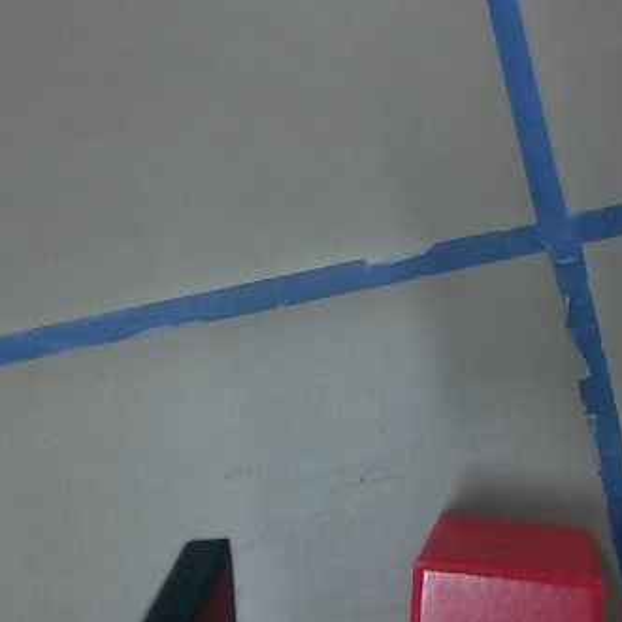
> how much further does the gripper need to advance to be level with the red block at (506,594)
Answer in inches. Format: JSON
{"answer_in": 2.3}
